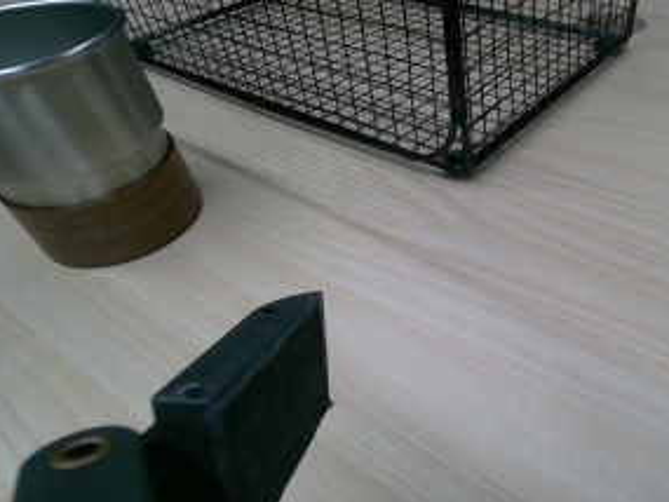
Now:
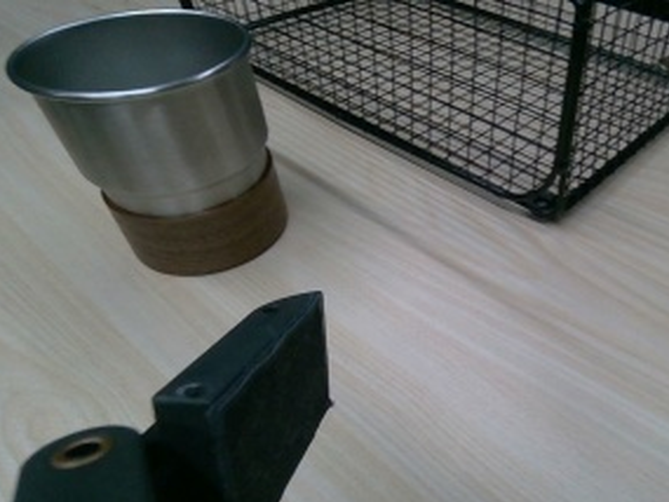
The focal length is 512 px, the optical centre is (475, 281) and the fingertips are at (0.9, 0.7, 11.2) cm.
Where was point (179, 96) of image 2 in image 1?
[49, 74]
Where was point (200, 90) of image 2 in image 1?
[71, 67]
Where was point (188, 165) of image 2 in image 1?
[76, 147]
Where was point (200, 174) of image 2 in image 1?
[91, 157]
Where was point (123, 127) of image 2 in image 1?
out of view
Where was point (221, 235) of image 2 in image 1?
[126, 221]
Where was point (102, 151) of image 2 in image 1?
out of view
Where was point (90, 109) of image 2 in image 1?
out of view
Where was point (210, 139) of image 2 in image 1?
[93, 118]
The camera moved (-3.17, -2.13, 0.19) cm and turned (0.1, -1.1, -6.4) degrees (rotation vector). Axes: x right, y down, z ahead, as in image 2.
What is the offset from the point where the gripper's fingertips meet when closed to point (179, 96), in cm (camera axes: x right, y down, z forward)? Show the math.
In image 1: (49, 74)
Lens distortion: small
Without the rotation = (49, 74) rotated by (-0.1, 1.1, 6.4) degrees = (91, 33)
Shift in x = 91 - 179 = -88 px
Pixels from centre = 91 - 475 = -384 px
Depth = (focal length · move right - pixels from centre · move ahead) / shift = (512 · (-3.17) - (-384) · 0.19) / (-88) = (-1623.04 - (-72.96)) / (-88) = -1550.08 / (-88) = 17.6 cm
Right of the camera = (x - centre x) · depth / focal length = (179 - 475) · 17.6 / 512 = -10.2 cm
Down from the camera = (y - centre y) · depth / focal length = (96 - 281) · 17.6 / 512 = -6.4 cm
Offset = (right, down, depth) - fingertips = (-10.2, -6.4, 17.6) - (0.9, 0.7, 11.2) = (-11.1, -7.1, 6.4) cm
Between the fingers? no
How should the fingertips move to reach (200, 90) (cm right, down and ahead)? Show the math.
In image 1: (71, 67)
Lens distortion: small
Without the rotation = (71, 67) rotated by (-0.1, 1.1, 6.4) degrees = (113, 29)
Shift in x = 113 - 200 = -87 px
Pixels from centre = 113 - 475 = -362 px
Depth = (focal length · move right - pixels from centre · move ahead) / shift = (512 · (-3.17) - (-362) · 0.19) / (-87) = (-1623.04 - (-68.78)) / (-87) = -1554.26 / (-87) = 17.9 cm
Right of the camera ≈ -9.8 cm
Down from the camera ≈ -6.7 cm
Offset = (right, down, depth) - fingertips = (-9.8, -6.7, 17.9) - (0.9, 0.7, 11.2) = (-10.7, -7.4, 6.7) cm
Between the fingers? no
